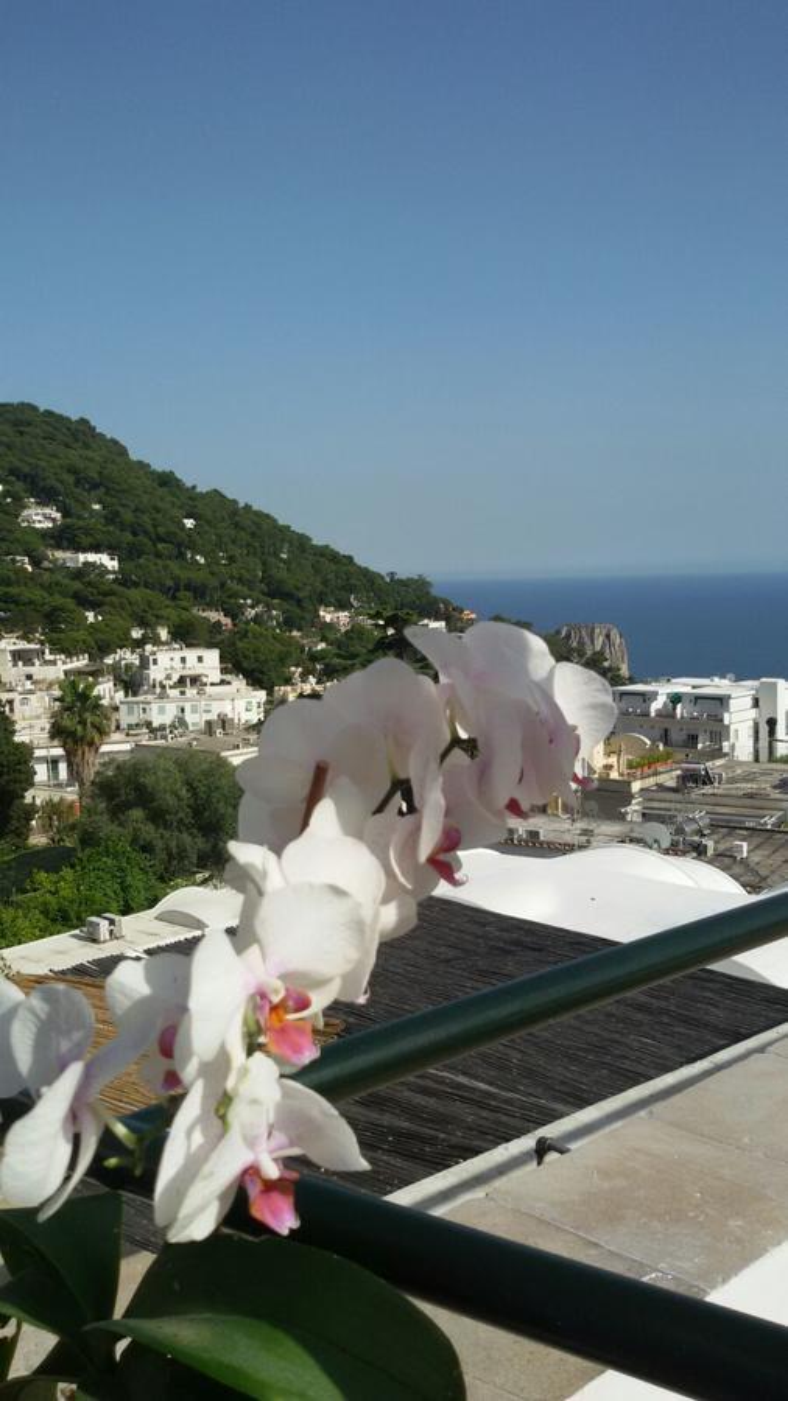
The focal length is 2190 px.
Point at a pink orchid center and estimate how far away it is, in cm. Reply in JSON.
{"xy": [288, 1028], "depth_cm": 73.3}
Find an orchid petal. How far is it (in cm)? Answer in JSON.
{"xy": [189, 1141], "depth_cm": 73.1}
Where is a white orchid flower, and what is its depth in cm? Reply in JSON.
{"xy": [287, 948], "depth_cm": 73.3}
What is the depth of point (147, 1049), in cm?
73.3
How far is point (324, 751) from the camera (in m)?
0.739
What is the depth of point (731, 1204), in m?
0.847
